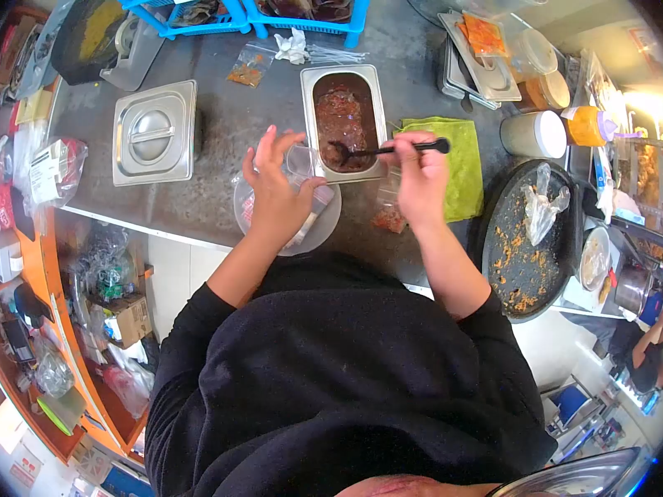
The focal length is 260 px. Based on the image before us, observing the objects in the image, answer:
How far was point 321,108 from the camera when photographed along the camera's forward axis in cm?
39.1

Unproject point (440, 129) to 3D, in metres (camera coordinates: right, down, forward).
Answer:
(0.204, -0.220, 0.408)

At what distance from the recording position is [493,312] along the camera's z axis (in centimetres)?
31.3

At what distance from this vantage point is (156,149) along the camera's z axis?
12.72 inches

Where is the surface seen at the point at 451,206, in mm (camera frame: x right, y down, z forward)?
(232, -81, 452)

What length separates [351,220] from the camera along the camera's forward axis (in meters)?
0.467

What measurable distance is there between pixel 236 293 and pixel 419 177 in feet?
0.873

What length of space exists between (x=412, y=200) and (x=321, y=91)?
0.852 ft

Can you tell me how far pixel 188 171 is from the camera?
0.335m

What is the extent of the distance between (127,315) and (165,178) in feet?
3.876

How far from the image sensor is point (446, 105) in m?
0.412

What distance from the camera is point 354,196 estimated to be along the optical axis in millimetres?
456

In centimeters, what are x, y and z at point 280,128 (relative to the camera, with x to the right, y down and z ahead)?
(-8.9, -21.3, 41.1)

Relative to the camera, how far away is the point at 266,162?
0.868 ft

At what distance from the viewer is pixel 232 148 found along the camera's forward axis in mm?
415
